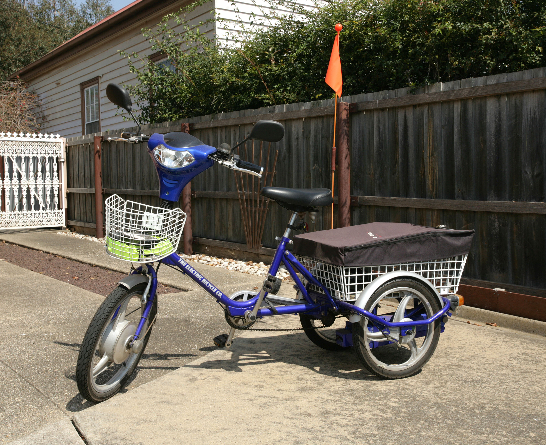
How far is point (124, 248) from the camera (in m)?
3.03
